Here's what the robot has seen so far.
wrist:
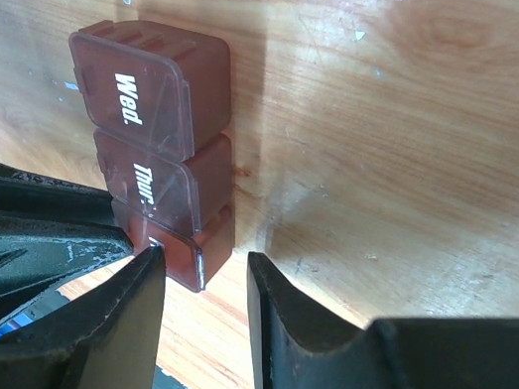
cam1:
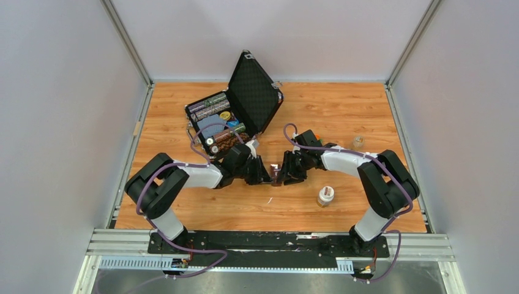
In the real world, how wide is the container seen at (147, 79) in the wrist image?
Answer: 4 centimetres
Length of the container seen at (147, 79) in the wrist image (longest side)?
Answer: 7 centimetres
